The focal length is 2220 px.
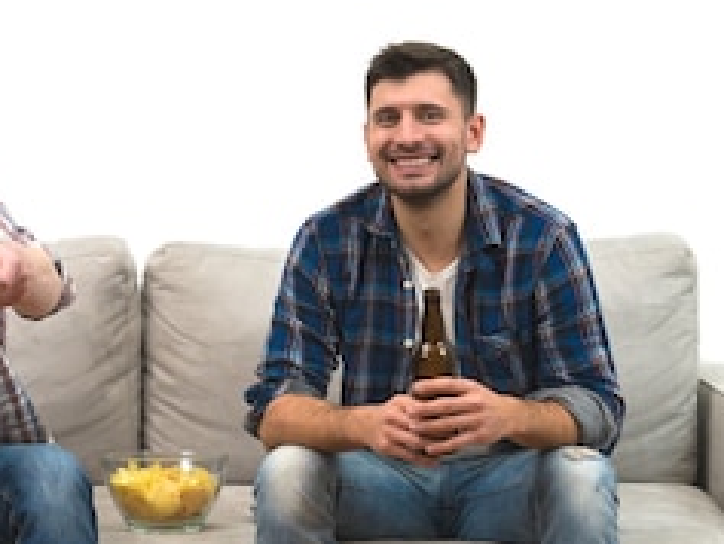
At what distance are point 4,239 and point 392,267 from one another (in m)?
0.55

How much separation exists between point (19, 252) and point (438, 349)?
60 cm

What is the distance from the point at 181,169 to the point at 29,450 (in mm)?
1050

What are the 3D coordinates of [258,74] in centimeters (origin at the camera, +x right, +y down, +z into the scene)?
(-19, -36, 403)

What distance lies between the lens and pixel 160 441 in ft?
11.8

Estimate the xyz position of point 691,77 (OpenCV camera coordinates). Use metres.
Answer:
(0.60, -0.35, 4.13)

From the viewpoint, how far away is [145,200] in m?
4.03

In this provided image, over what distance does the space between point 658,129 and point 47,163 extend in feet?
3.66

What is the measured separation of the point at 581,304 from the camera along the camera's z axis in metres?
3.16

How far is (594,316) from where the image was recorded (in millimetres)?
3169

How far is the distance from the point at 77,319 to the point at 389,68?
0.78 metres

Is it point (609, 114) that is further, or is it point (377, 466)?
point (609, 114)

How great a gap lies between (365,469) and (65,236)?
1058 millimetres

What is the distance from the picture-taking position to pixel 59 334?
3573 millimetres

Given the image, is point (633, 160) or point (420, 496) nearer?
point (420, 496)

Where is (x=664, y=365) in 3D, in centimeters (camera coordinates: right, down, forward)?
(48, 15, 360)

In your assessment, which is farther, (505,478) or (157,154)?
(157,154)

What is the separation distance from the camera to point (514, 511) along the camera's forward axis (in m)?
3.12

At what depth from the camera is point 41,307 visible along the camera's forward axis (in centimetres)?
306

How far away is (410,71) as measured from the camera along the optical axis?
10.1ft

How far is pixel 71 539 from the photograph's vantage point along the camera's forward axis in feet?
9.60
